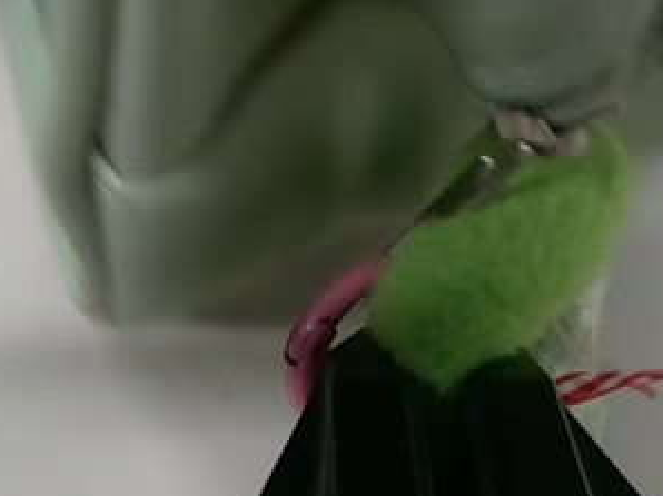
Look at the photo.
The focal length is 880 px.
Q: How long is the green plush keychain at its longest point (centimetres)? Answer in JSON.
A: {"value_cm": 2.5}
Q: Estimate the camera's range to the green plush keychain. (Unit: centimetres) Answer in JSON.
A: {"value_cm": 7.4}
